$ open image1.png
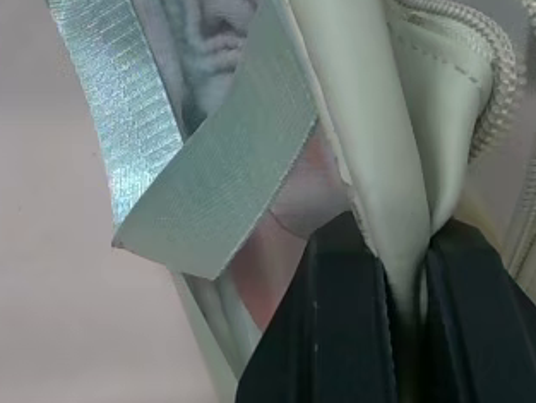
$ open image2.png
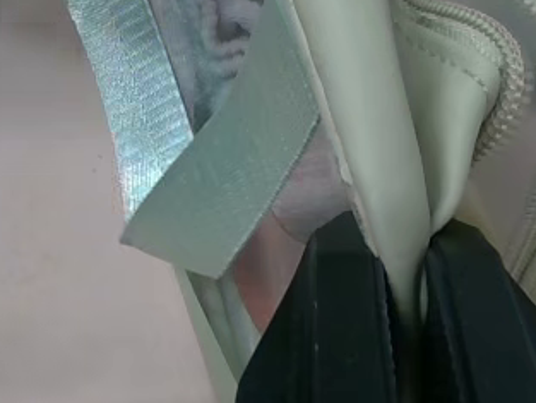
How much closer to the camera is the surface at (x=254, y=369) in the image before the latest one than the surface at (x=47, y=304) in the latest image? 14.6cm
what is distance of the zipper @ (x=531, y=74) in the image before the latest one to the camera 8.1cm
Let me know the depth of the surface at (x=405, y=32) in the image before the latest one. 8.9cm
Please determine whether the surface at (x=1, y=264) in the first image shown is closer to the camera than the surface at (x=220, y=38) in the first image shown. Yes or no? no
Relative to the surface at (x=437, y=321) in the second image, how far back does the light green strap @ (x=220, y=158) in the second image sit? 5.5cm
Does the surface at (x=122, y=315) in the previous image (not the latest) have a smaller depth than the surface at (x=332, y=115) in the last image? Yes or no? no
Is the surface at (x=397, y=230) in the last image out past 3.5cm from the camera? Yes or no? yes
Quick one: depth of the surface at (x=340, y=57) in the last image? 7.8cm
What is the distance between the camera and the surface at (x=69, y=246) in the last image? 22.3cm
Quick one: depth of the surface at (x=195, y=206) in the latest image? 13.7cm
